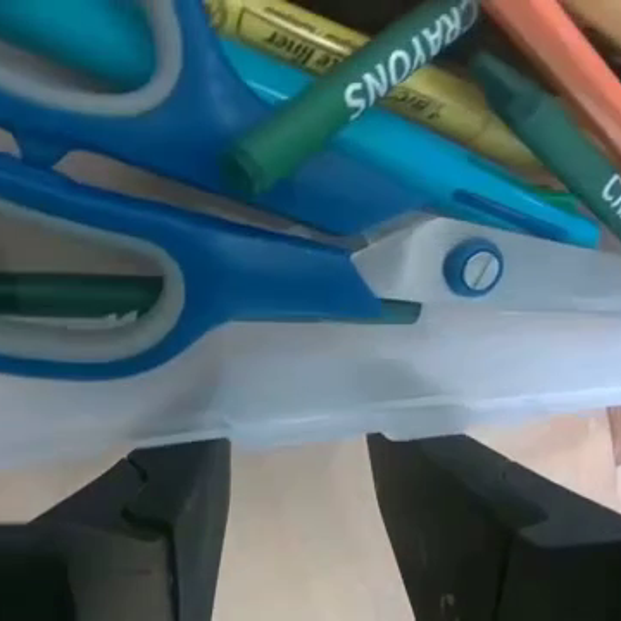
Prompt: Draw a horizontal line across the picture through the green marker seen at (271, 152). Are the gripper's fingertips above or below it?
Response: The gripper's fingertips appear below the green marker seen at (271, 152) in the picture.

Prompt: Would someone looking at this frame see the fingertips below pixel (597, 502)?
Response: No.

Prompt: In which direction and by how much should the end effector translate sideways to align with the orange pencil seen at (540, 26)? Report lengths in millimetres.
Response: It's 39 millimetres right.

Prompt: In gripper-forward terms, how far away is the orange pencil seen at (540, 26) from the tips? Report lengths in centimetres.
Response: Roughly 0.9 centimetres.

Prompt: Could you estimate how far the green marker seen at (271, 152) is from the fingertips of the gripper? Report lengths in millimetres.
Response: It measures 50 millimetres.

